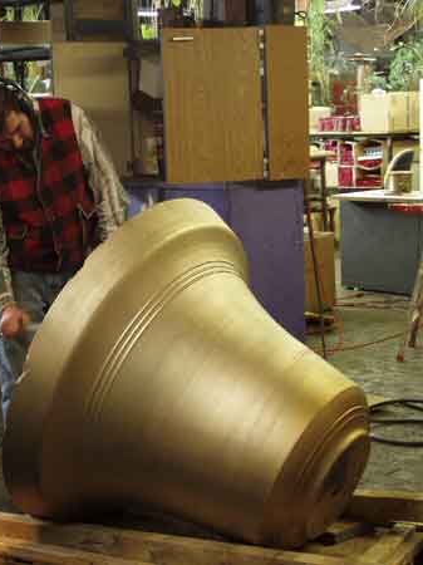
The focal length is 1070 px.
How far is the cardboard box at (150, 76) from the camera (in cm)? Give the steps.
Edge pixels: (152, 55), (154, 98)
True span ≈ 22.9 cm
Apparent span = √((154 − 152)² + (98 − 55)²) = 43 px
Distance from the camera = focal length × true span ÷ apparent span = 1070 × 22.9 ÷ 43 = 569.8 cm
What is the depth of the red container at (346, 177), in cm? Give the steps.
Edge pixels: (345, 164), (345, 188)
True span ≈ 25.3 cm
Apparent span = 188 − 164 = 24 px
Distance from the camera = focal length × true span ÷ apparent span = 1070 × 25.3 ÷ 24 = 1128.0 cm
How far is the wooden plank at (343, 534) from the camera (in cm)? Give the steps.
Edge pixels: (315, 542), (370, 525)
True span ≈ 13.6 cm
Apparent span = √((370 − 315)² + (542 − 525)²) = 58 px
Distance from the camera = focal length × true span ÷ apparent span = 1070 × 13.6 ÷ 58 = 250.9 cm
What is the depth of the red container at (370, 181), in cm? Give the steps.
Edge pixels: (355, 182), (382, 182)
True span ≈ 29.4 cm
Apparent span = 382 − 355 = 27 px
Distance from the camera = focal length × true span ÷ apparent span = 1070 × 29.4 ÷ 27 = 1165.1 cm
